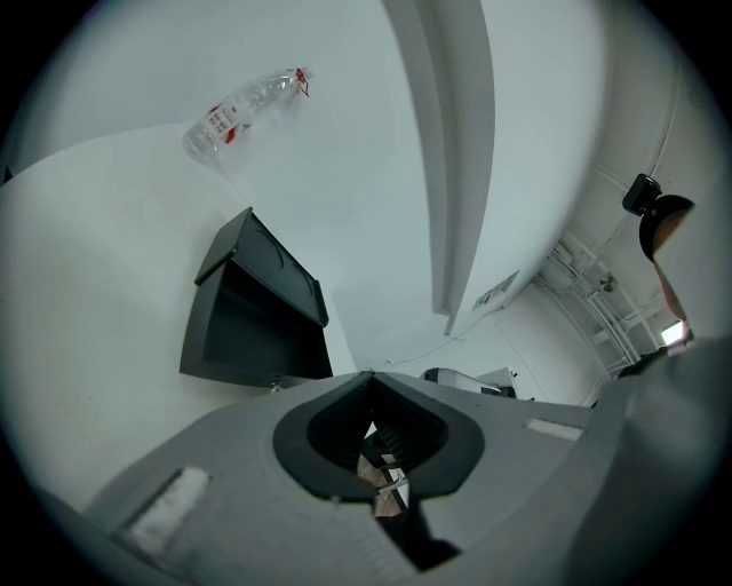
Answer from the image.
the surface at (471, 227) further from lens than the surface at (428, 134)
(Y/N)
Y
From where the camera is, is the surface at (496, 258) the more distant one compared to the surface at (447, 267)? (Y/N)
N
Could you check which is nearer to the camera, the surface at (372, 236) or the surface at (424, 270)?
surface at (372, 236)
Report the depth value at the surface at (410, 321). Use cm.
149.8
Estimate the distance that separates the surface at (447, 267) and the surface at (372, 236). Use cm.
63.8
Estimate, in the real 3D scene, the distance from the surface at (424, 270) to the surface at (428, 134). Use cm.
69.5
